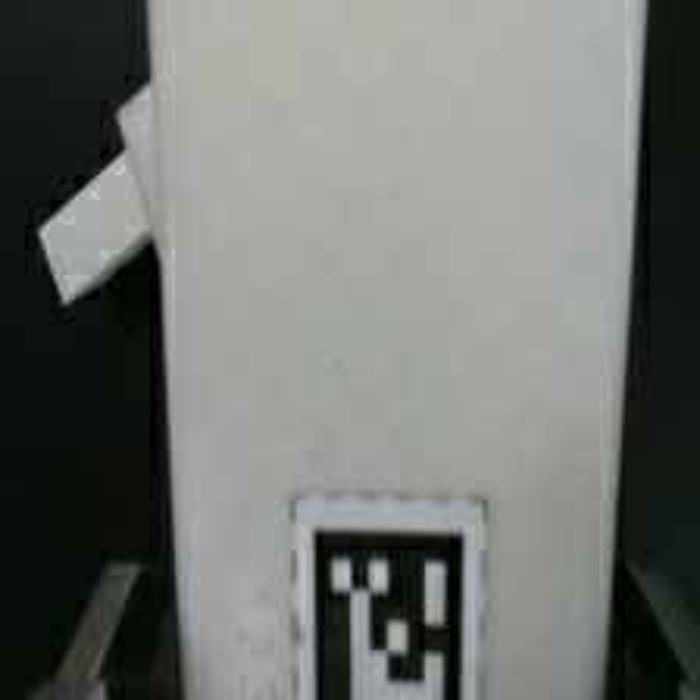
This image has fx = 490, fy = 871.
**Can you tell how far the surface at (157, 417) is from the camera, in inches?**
about 9.8 in

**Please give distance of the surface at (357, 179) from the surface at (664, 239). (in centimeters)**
about 21.5 cm

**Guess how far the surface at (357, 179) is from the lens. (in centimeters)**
about 6.3 cm

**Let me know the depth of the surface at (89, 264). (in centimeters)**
about 21.1 cm

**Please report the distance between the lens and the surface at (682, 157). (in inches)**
about 8.7 in

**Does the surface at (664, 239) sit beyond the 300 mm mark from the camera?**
no

